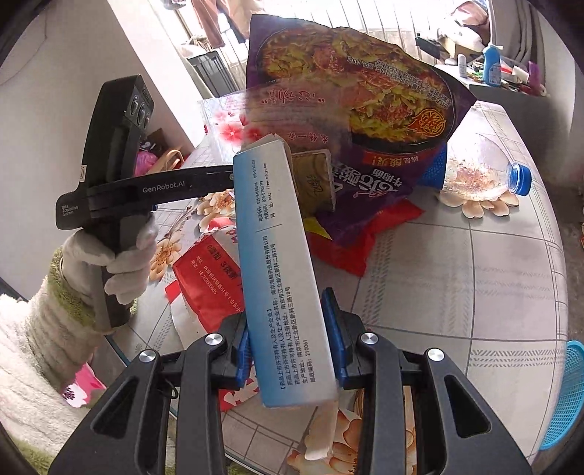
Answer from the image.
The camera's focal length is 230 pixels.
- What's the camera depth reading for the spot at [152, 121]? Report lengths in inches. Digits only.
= 41.7
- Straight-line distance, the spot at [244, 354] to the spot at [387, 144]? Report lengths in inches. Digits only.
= 7.7
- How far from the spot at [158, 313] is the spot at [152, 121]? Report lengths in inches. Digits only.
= 52.6
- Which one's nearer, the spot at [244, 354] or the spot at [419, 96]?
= spot at [244, 354]
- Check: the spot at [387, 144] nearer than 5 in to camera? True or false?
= False
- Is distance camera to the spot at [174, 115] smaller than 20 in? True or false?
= False
